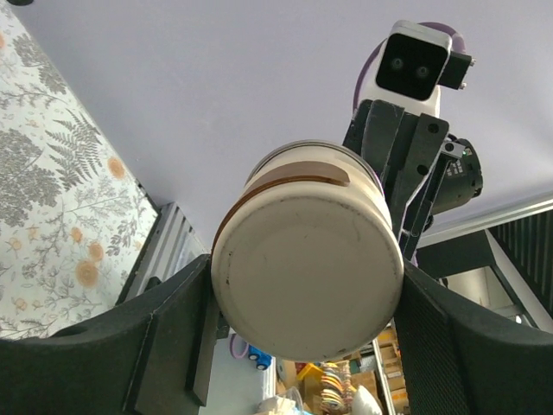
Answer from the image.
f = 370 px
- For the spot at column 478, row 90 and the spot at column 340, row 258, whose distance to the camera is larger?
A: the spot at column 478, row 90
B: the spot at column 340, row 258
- A
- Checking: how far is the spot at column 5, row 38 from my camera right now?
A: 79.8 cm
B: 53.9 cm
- B
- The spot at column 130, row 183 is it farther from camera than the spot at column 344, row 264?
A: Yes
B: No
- A
